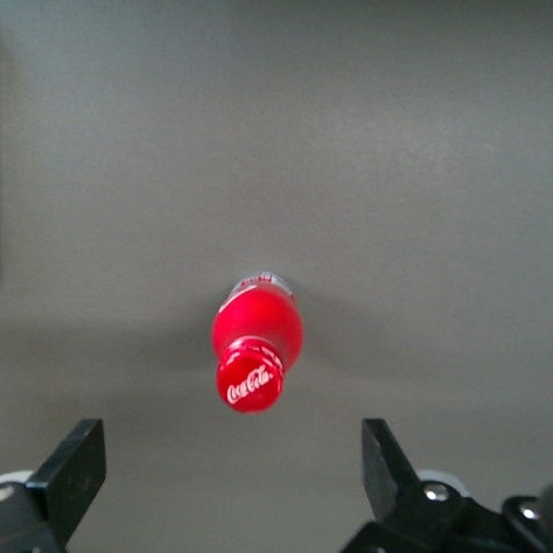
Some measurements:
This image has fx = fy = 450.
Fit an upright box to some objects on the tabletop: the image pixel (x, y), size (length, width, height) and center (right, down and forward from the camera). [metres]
1. red coca-cola bottle: [257, 333]; [0.047, 0.040, 0.174]; [-0.011, 0.025, 0.267] m

